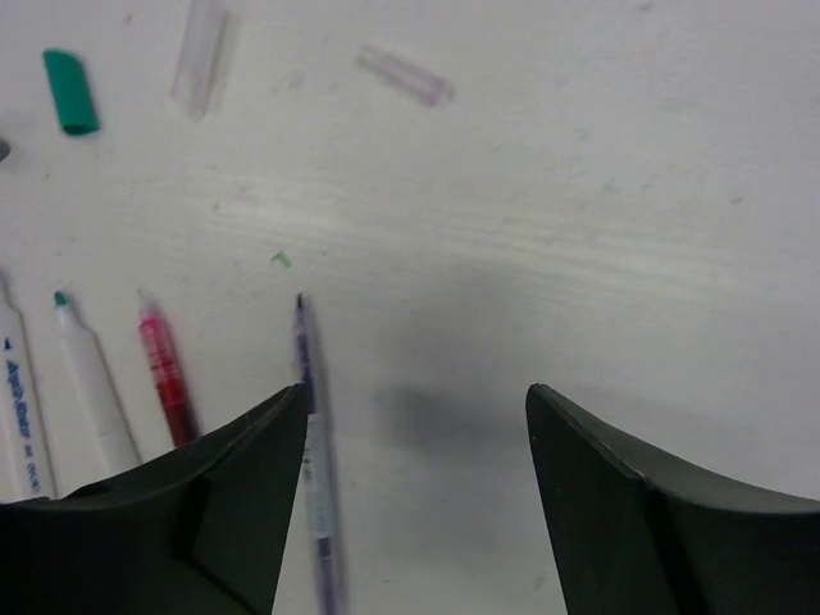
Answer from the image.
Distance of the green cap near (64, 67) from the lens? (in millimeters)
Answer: 195 mm
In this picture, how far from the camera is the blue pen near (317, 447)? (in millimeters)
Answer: 196 mm
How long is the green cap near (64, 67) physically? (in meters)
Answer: 0.03 m
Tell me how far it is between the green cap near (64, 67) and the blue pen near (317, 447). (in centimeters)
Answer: 18 cm
